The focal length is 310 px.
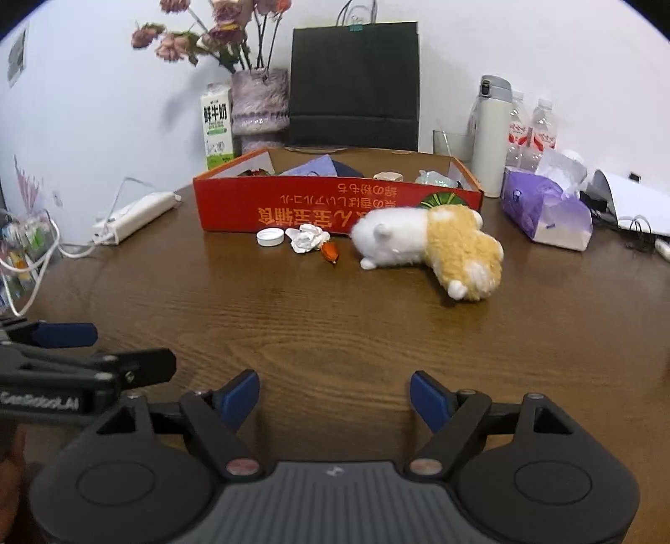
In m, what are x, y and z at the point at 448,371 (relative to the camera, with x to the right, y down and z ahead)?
(0.069, 0.044, 0.182)

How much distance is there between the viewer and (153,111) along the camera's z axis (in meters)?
0.688

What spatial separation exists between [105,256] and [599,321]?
0.571 meters

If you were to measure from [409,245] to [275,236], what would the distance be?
143 millimetres

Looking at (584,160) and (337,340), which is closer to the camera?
(337,340)

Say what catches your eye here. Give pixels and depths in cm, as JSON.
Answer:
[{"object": "plush toy", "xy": [436, 251], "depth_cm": 23.9}, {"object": "wooden table", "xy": [335, 327], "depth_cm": 21.7}, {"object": "red cardboard box", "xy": [335, 205], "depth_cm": 30.8}, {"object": "purple cloth", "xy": [312, 168], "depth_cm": 38.0}]

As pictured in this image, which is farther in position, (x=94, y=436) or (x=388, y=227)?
(x=388, y=227)

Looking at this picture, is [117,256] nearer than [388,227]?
No

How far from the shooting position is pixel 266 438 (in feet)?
0.482

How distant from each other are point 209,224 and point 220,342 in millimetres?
210

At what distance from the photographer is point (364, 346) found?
201 millimetres

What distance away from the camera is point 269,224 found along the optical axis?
0.338 metres

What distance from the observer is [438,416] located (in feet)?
0.338

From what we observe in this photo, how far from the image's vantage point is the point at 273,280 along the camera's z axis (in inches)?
10.55

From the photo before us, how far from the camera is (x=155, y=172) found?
2.648 feet

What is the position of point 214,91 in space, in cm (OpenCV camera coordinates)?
(-27.6, -47.2, 54.4)

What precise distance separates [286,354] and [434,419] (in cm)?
11.3

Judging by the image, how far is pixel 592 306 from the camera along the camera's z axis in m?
0.233
